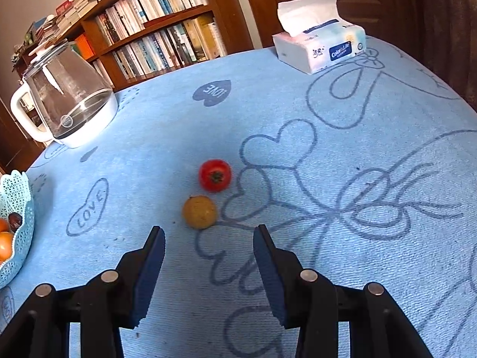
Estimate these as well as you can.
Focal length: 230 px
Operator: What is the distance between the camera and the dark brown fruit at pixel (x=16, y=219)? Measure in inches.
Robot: 9.0 inches
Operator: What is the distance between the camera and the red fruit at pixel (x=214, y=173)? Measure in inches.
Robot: 7.4 inches
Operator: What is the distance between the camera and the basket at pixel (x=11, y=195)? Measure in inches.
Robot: 11.4 inches
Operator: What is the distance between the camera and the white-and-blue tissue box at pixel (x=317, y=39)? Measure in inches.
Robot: 10.1 inches
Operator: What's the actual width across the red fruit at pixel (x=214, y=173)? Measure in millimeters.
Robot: 27 millimeters
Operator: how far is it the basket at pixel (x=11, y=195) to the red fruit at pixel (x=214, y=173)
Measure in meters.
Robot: 0.357 meters
